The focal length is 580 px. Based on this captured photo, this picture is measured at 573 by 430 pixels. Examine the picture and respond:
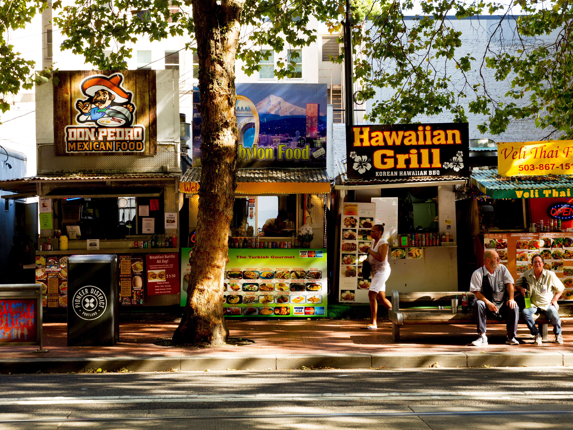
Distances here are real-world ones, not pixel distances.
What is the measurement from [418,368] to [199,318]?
3.52 metres

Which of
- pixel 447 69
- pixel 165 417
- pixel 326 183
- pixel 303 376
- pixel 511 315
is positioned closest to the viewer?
pixel 165 417

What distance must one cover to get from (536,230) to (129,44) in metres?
20.5

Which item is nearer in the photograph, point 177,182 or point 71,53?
point 177,182

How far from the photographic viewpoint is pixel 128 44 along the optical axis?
26534 mm

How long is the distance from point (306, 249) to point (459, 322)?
3.92 m

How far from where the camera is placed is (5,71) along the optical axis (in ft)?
40.2

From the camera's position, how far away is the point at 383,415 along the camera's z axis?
18.0 feet

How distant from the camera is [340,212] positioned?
13024 mm

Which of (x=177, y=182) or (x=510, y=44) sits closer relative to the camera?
(x=177, y=182)

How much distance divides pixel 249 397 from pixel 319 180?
6342 mm

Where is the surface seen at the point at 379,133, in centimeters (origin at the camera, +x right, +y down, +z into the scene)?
(202, -177, 1258)

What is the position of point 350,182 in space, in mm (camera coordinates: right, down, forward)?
(1376, -703, 12467)

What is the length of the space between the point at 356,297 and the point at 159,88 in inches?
252

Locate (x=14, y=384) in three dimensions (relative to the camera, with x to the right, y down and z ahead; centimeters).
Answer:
(-335, 209, 716)

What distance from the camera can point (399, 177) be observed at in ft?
41.2

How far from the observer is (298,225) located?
12.9 m

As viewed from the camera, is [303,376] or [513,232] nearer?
[303,376]

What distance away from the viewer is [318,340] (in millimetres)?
9799

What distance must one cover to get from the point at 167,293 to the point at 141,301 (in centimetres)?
58

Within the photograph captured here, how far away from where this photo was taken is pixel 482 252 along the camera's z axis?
13006 mm

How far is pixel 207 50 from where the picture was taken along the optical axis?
941cm

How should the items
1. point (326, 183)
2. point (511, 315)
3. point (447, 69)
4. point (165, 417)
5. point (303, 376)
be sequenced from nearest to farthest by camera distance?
point (165, 417) < point (303, 376) < point (511, 315) < point (326, 183) < point (447, 69)
